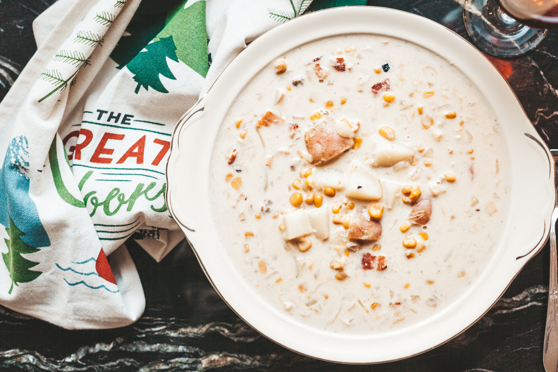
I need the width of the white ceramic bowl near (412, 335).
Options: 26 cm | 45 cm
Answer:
26 cm
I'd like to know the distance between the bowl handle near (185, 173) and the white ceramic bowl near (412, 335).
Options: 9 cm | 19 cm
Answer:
19 cm
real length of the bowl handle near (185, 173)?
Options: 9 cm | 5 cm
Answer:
9 cm
